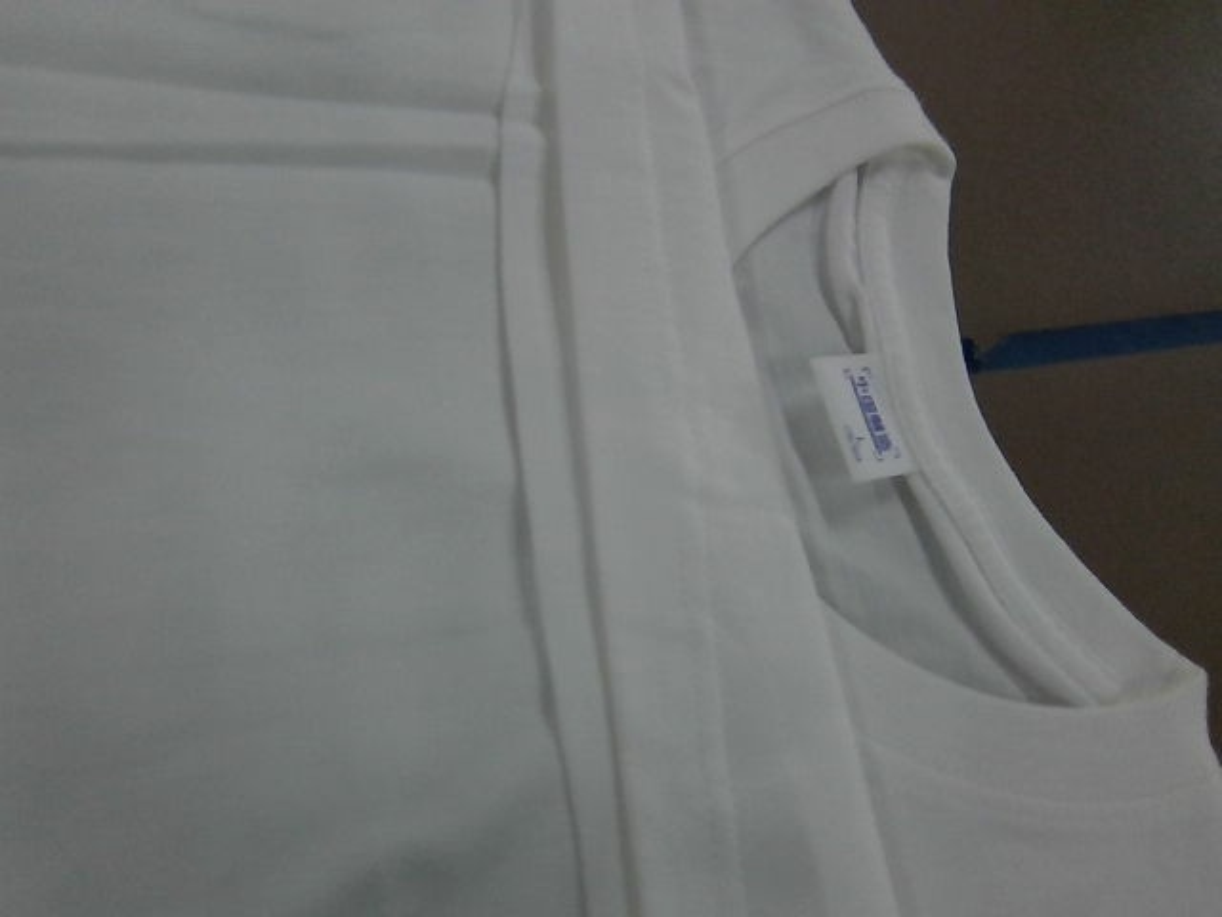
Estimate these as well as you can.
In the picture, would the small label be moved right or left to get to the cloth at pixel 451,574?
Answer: left
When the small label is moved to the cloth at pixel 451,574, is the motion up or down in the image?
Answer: down
